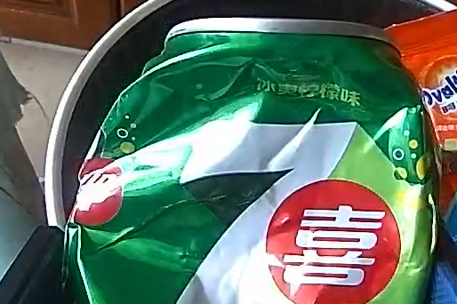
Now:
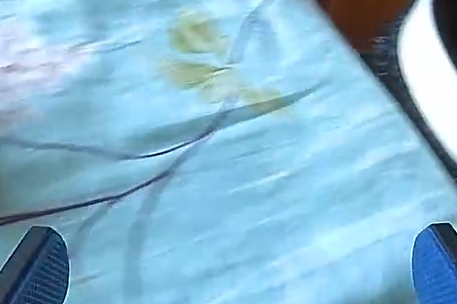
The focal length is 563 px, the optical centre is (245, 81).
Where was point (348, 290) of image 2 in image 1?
out of view
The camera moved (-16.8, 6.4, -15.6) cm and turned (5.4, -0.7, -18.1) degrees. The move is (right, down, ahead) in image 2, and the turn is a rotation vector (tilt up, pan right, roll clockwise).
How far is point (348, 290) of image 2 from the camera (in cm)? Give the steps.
In image 1: out of view, so can't triangulate
Depth ≈ 18.1 cm
